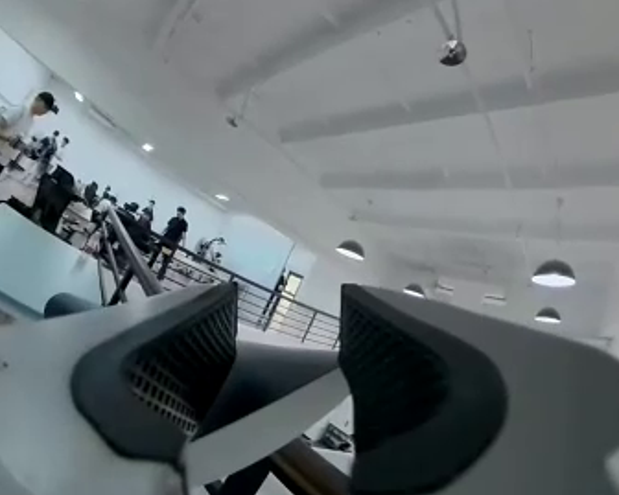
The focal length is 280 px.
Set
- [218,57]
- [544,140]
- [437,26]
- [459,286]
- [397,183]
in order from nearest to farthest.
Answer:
[437,26], [544,140], [218,57], [397,183], [459,286]

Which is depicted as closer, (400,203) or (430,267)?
(400,203)

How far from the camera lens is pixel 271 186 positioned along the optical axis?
202.85 inches

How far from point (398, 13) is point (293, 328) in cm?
580.0

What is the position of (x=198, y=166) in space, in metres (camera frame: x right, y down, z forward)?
(-1.923, -1.315, 4.411)

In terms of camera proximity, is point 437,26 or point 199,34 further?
point 199,34

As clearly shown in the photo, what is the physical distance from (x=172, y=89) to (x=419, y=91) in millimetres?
3839

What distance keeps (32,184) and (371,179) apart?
508.2 centimetres

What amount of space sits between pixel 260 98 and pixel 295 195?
6.818 ft

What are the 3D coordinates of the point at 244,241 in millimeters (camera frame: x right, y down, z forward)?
(-1308, -80, 5630)

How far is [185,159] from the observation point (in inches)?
168.09

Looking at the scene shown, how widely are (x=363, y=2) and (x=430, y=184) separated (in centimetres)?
306.0

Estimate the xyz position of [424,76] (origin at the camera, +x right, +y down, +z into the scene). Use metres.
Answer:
(1.325, -1.777, 2.546)

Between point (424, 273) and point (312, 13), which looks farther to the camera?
point (424, 273)

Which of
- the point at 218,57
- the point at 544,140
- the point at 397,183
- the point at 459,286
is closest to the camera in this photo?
the point at 544,140

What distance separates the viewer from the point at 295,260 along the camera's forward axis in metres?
6.060

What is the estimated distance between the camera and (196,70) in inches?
145.82

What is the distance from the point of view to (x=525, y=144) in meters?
2.804

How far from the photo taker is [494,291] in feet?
17.901

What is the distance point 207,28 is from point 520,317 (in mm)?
7334

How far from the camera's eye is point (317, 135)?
166.62 inches

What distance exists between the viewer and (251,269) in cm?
582.6

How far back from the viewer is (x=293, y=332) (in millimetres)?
6181
